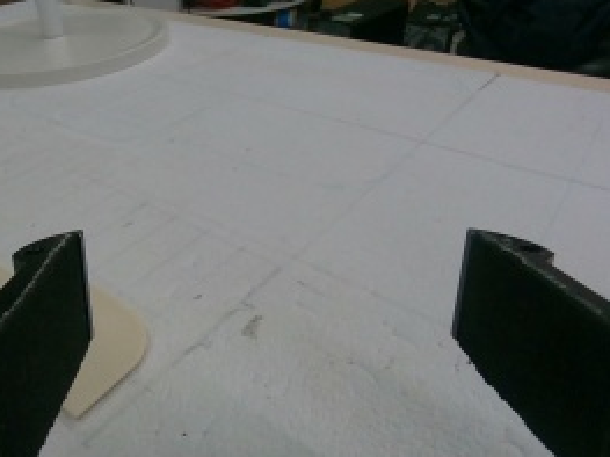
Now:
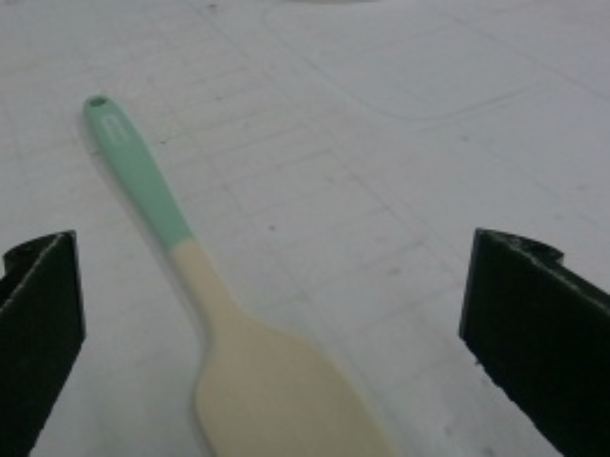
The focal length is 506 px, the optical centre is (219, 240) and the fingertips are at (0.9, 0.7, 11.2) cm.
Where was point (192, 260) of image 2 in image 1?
out of view
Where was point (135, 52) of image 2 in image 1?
out of view
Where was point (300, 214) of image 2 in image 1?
[54, 211]
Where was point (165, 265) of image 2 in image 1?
out of view
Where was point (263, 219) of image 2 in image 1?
[25, 221]
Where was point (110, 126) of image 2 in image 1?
out of view
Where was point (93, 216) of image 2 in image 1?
out of view
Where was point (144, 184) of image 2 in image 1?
out of view
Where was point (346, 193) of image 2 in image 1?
[89, 191]
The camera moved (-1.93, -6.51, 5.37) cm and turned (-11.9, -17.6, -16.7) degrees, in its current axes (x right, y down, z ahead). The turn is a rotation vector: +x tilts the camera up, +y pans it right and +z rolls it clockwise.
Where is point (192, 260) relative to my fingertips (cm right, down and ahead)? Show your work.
Match in image 1: out of view, so can't triangulate
Estimated depth ≈ 17.3 cm
Right of the camera = (x − centre x) × depth ÷ focal length = (192 − 219) × 17.3 ÷ 506 = -0.9 cm
Down from the camera = (y − centre y) × depth ÷ focal length = (260 − 240) × 17.3 ÷ 506 = 0.7 cm
From the fingertips = (right, down, depth) − fingertips = (-0.9, 0.7, 17.3) − (0.9, 0.7, 11.2) = (-1.8, 0.0, 6.1) cm
Between the fingers? no
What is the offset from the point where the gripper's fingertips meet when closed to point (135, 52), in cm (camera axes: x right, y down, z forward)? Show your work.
Match in image 1: out of view, so can't triangulate
Estimated depth ≈ 27.7 cm
Right of the camera = (x − centre x) × depth ÷ focal length = (135 − 219) × 27.7 ÷ 506 = -4.6 cm
Down from the camera = (y − centre y) × depth ÷ focal length = (52 − 240) × 27.7 ÷ 506 = -10.3 cm
From the fingertips = (right, down, depth) − fingertips = (-4.6, -10.3, 27.7) − (0.9, 0.7, 11.2) = (-5.5, -11.0, 16.5) cm
Between the fingers? no
